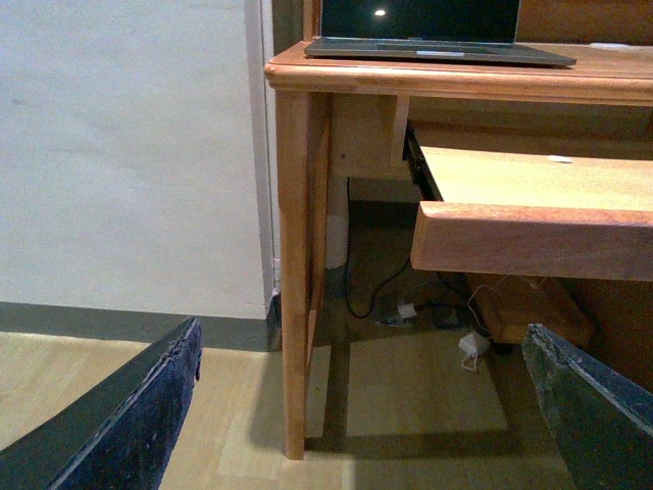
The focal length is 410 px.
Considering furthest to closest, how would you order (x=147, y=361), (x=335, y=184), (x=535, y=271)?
1. (x=335, y=184)
2. (x=535, y=271)
3. (x=147, y=361)

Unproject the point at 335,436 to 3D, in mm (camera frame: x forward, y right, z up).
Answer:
(846, 19, -387)

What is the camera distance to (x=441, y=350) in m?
1.05

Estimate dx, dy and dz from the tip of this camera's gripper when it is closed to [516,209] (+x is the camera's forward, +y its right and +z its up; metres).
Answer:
(0.182, 0.124, 0.050)

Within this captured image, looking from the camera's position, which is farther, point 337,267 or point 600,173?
point 337,267

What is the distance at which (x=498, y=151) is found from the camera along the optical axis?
1.473 ft

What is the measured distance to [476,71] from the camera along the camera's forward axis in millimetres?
411

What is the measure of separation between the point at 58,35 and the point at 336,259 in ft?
2.51

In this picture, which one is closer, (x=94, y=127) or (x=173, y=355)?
(x=173, y=355)

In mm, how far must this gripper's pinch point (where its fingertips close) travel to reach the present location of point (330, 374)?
930

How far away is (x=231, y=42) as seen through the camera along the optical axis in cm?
68.4

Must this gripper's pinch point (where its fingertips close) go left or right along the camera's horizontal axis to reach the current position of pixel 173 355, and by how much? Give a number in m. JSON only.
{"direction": "left", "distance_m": 0.040}

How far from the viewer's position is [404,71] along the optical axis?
40.9 cm

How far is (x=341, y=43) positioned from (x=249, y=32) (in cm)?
23.1

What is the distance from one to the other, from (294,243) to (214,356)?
606 millimetres

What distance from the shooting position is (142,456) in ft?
0.25

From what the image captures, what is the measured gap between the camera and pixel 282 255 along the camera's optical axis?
0.56 m

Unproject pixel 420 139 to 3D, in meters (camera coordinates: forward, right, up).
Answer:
(0.477, 0.111, 0.130)

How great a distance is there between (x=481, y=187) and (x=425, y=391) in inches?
27.84

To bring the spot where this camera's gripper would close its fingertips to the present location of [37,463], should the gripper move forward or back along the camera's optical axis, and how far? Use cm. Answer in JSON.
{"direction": "back", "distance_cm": 4.5}

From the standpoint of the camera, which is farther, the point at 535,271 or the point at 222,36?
the point at 222,36

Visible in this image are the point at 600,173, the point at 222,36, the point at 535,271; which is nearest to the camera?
the point at 535,271

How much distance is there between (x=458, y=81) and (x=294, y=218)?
0.817ft

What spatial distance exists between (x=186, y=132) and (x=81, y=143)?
0.21 meters

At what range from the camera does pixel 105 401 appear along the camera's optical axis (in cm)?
6.9

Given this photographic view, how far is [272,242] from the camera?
3.011ft

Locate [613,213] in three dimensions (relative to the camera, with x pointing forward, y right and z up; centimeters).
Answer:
(28.0, 19.9, 2.6)
